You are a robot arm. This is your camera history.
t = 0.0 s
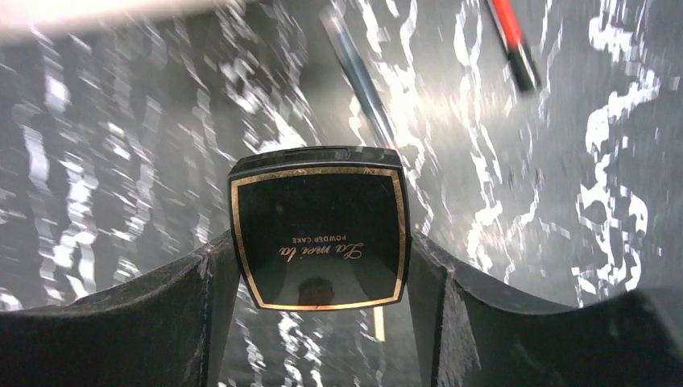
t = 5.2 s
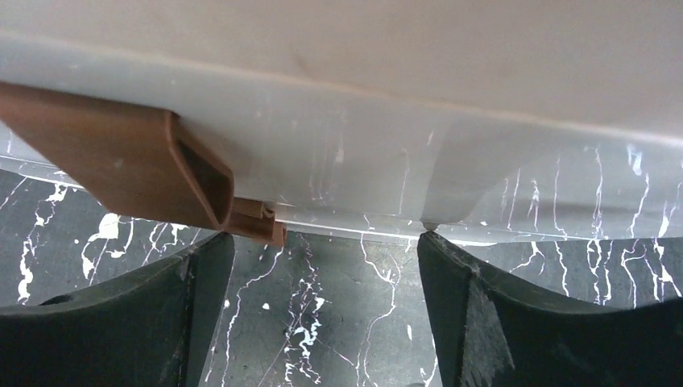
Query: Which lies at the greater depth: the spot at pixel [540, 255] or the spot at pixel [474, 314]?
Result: spot at pixel [540, 255]
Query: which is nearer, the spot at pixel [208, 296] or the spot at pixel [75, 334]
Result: spot at pixel [75, 334]
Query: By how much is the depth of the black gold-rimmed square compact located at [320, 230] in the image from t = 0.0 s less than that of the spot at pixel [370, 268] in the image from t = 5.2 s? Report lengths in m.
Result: 0.124
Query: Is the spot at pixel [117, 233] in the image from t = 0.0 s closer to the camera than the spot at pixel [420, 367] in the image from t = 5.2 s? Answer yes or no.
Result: No.
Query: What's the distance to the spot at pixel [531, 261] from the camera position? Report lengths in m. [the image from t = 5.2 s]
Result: 0.262
